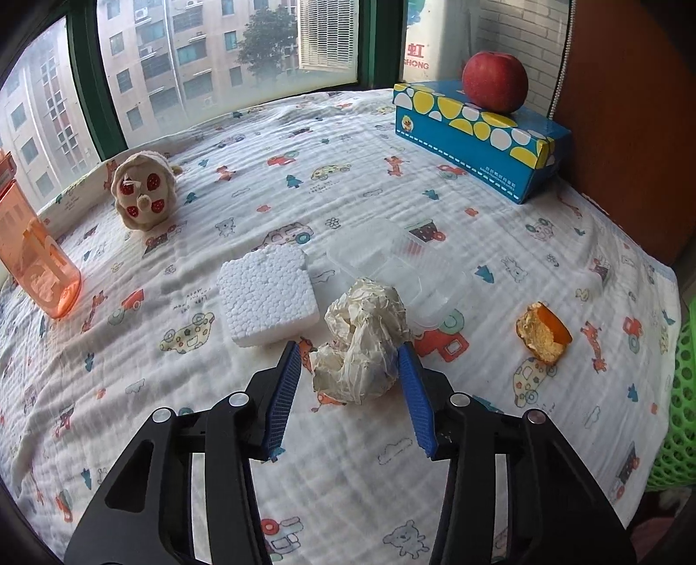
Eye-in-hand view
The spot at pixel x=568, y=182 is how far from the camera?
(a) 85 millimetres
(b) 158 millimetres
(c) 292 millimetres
(c) 292 millimetres
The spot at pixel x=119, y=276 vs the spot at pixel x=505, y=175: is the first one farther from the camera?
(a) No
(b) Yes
(a) No
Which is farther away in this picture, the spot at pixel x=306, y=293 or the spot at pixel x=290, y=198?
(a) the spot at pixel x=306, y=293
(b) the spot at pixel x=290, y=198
(b) the spot at pixel x=290, y=198
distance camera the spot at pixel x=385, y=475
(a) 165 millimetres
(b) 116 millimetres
(b) 116 millimetres
